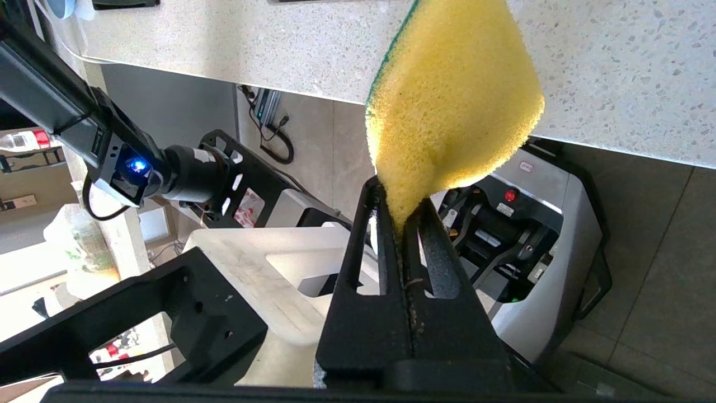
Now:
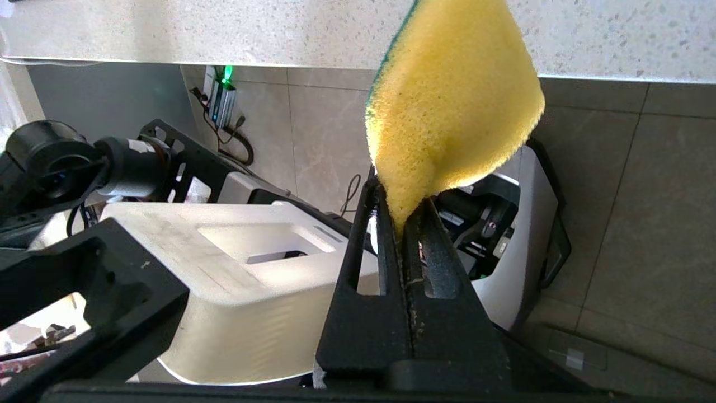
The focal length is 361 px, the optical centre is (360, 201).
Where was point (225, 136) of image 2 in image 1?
[268, 134]
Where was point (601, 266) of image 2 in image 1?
[642, 302]
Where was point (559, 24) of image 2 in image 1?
[637, 104]
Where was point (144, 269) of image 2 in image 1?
[227, 302]
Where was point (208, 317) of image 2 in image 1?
[282, 353]
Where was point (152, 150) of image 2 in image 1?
[213, 159]
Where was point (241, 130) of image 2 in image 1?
[284, 129]
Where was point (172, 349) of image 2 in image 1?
[247, 377]
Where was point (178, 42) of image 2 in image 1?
[248, 65]
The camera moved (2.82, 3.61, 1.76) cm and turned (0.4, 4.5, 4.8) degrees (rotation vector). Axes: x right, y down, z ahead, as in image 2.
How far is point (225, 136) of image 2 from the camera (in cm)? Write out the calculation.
Same point in image 1: (268, 134)
Lens distortion: small
Corrected for the turn = (268, 134) rotated by (-0.4, -4.5, -4.8) degrees = (232, 144)
Disparity in y = 144 - 136 = 8 px, too small to triangulate
Depth: about 182.2 cm
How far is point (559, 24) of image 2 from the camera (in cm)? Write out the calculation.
Same point in image 1: (637, 104)
Lens distortion: small
Corrected for the turn = (637, 104) rotated by (-0.4, -4.5, -4.8) degrees = (586, 91)
Disparity in y = 91 - 24 = 67 px
Pixels from centre = 91 - 201 = -110 px
Depth = (focal length * move down - pixels from centre * move ahead) / disparity = (361 * 3.61 - (-110) * 1.76) / 67 = (1303.21 - (-193.6)) / 67 = 1496.81 / 67 = 22.3 cm
